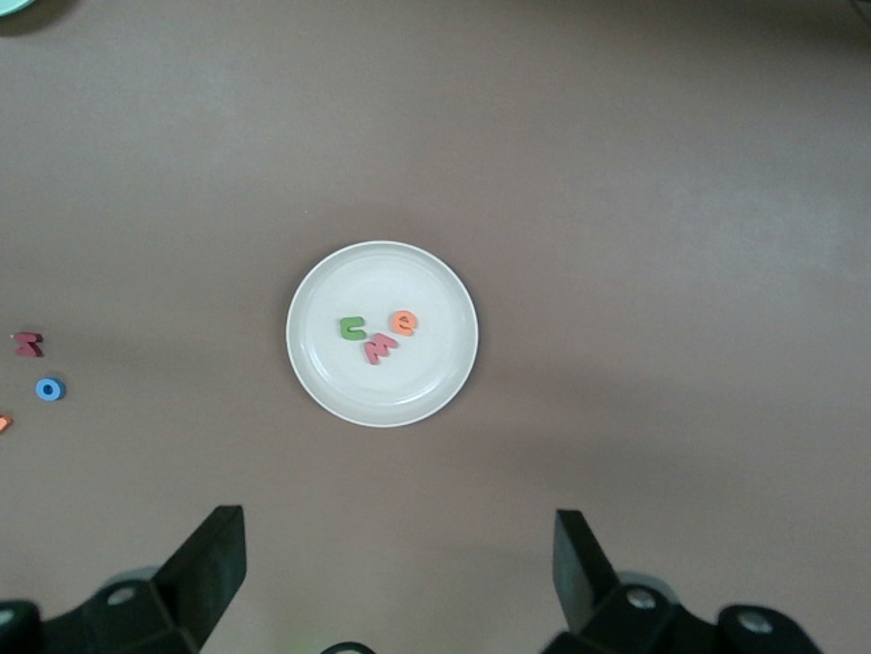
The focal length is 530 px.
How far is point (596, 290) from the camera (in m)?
0.57
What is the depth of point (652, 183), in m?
0.55
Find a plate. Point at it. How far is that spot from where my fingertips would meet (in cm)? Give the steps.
Where the fingertips would meet: pixel (404, 521), depth: about 16.4 cm
Plate: pixel (373, 382), depth: about 57.8 cm
Ahead = object depth - fingertip depth = 57.8 - 16.4 = 41.4 cm
Right of the fingertips: about -6.1 cm
Down from the fingertips: about -0.2 cm
Straight-line distance = sqrt(ahead^2 + right^2 + down^2) = sqrt(41.4^2 + (-6.1)^2 + (-0.2)^2) = 41.8 cm
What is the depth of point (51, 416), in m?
0.57
